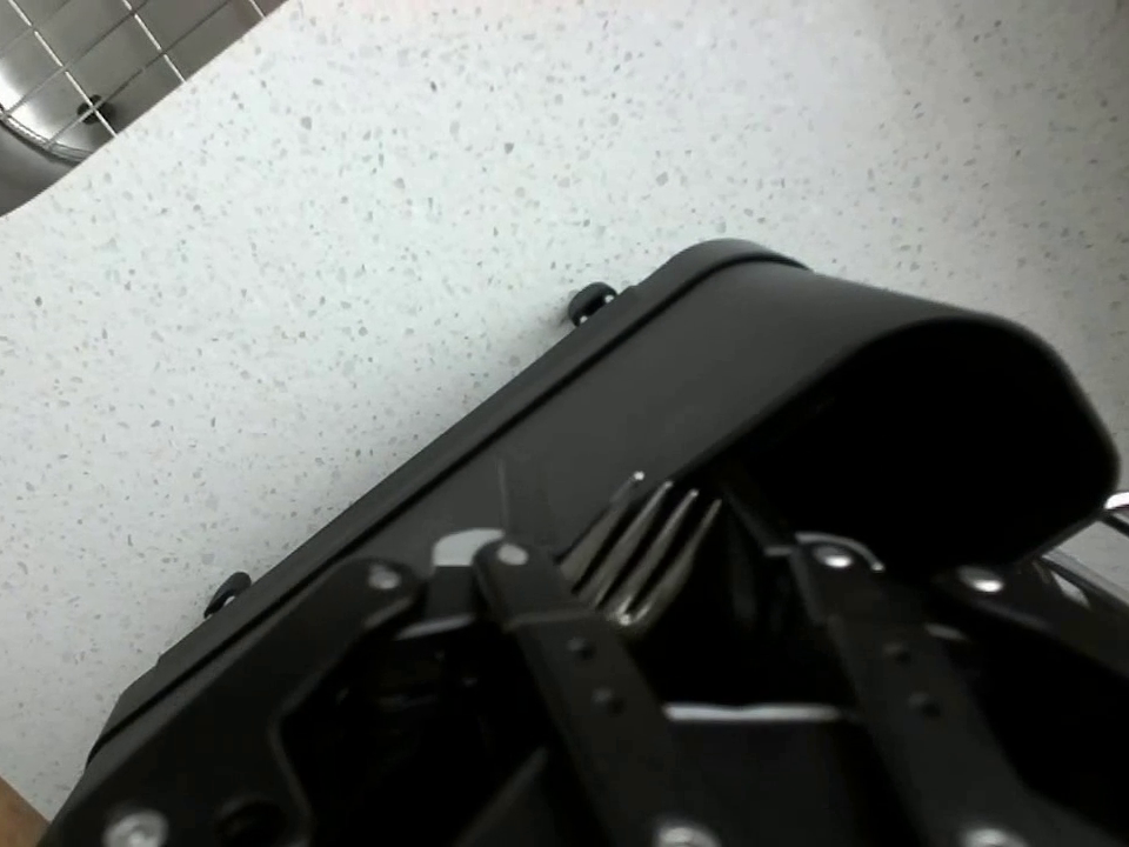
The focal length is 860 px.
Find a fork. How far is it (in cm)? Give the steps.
Position in the image: (613, 562)
Endpoints: (603, 512), (686, 579)
Apparent span = √((686 - 603)² + (579 - 512)²) = 107 px
Actual span ≈ 1.8 cm
Distance from the camera = focal length × actual span / apparent span = 860 × 1.8 / 107 = 14.5 cm
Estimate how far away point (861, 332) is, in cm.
15.6
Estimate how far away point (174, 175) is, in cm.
32.6
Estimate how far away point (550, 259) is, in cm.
34.0
